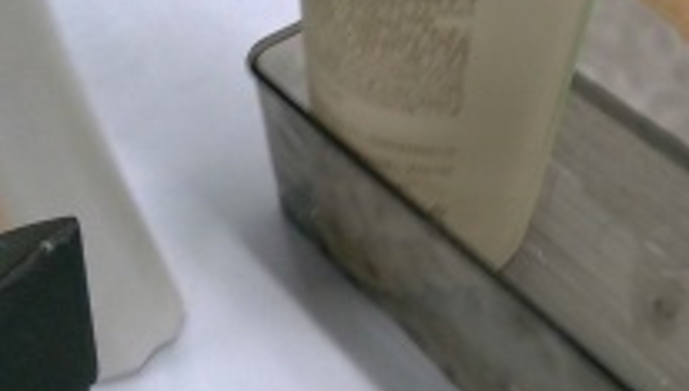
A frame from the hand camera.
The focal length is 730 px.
Where along the depth axis is the metal tray seen at (x=610, y=299), counting from the camera, in cm? Digits only. -> 25
What's the z-distance of the surface at (x=459, y=198) from the camera, in cm? Digits only. -> 21
The surface at (x=75, y=362) is how far from the camera, in cm? Digits only. -> 9
Say which is nearer to the lens: the surface at (x=5, y=269) or the surface at (x=627, y=111). -> surface at (x=5, y=269)
I need to know which is nearer the camera, the surface at (x=75, y=48) or the surface at (x=426, y=389). -> surface at (x=426, y=389)
Give me the depth of the surface at (x=296, y=108). Use cm. Digits only. -> 21
how far apart the surface at (x=627, y=111) and the metal tray seen at (x=610, y=299)
Use cm. Digits only. -> 9
Calculate the distance from the surface at (x=75, y=362) to the surface at (x=296, y=108). Use cm. Digits only. -> 14
